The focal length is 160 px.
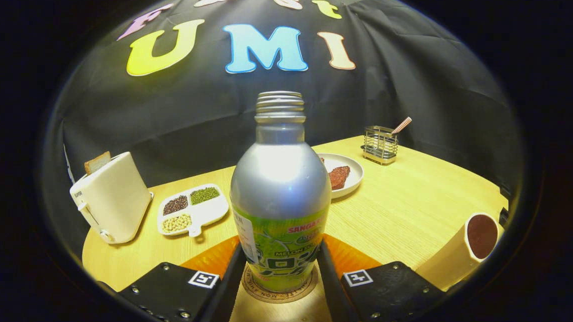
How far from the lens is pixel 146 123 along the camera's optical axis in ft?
1.226

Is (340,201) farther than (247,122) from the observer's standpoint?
No

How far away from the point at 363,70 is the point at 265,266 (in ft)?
3.324

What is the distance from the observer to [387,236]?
0.597 ft

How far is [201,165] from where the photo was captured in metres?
0.502

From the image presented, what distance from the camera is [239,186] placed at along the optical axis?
83 millimetres

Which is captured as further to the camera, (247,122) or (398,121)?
(398,121)

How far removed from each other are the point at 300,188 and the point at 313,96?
65.4 centimetres

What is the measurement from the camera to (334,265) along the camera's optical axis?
0.081 metres

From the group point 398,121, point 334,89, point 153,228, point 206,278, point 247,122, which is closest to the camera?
point 206,278

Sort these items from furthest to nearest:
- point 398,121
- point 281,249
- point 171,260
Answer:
point 398,121
point 171,260
point 281,249

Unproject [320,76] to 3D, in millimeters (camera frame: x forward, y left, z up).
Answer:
(623, -150, 428)

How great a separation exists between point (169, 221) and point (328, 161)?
42.1cm

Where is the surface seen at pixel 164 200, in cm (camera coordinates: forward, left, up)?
(29.8, 28.7, -10.2)

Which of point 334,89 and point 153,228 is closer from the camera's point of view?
point 153,228

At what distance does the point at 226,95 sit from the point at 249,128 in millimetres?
159

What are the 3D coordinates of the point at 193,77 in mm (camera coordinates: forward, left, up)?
(408, 300, 322)

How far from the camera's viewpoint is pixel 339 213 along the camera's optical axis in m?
0.251

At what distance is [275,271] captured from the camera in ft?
0.310

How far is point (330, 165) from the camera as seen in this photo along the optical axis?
16.94 inches

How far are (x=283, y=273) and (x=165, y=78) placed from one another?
2.061 ft

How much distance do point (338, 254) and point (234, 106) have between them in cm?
54.4

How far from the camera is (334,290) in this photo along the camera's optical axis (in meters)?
0.056
